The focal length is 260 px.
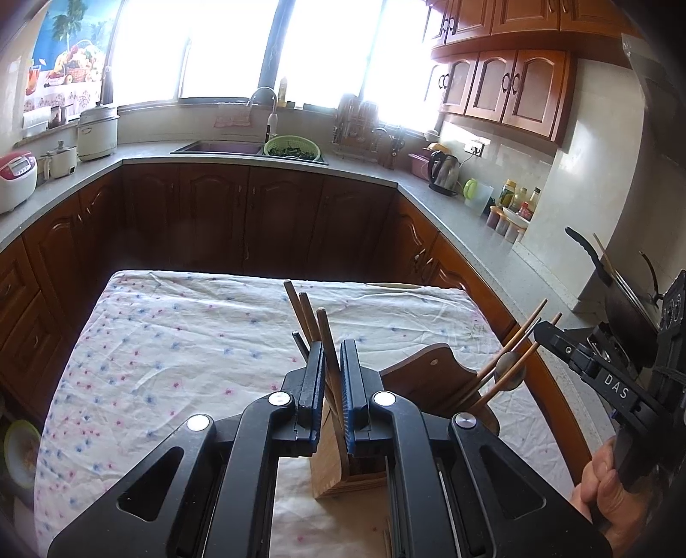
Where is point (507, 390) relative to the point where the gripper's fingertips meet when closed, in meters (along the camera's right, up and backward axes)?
(0.154, -0.059, -0.047)

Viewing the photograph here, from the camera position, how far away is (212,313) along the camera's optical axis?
0.392 meters

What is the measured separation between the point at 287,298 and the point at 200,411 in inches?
9.58

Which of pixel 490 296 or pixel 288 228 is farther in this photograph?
pixel 288 228

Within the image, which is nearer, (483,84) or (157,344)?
(157,344)

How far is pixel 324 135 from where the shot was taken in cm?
152.2

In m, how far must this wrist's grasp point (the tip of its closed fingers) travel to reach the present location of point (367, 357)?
0.280

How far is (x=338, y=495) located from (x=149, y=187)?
4.693 feet

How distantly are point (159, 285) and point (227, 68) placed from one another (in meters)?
1.803

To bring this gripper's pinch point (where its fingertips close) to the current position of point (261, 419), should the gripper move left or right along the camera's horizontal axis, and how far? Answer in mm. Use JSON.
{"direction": "left", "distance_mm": 20}

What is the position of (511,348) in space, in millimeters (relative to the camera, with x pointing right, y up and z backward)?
(164, -61, -193)

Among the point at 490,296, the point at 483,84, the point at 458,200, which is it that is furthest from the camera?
the point at 458,200

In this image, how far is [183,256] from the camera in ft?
4.318

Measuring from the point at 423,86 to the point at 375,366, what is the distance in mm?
1883

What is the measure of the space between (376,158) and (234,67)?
1.229 meters

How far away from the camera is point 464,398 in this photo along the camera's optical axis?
20.7 centimetres

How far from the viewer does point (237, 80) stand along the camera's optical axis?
4.532 ft

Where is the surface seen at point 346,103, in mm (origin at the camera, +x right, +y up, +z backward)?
(98, 1052, -1310)

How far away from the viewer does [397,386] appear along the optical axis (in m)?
0.185

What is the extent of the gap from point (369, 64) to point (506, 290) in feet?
5.876

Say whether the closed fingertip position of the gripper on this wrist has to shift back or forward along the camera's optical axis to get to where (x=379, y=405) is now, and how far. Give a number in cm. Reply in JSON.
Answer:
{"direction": "back", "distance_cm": 5.4}

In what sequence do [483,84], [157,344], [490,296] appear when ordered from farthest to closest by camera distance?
[483,84] → [490,296] → [157,344]

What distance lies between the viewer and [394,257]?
48.37 inches

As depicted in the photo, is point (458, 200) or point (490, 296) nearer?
point (490, 296)

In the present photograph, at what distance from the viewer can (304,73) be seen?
4.637 ft

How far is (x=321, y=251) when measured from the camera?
142.6cm

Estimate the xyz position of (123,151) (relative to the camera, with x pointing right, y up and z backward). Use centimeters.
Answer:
(-123.2, 77.4, -106.9)
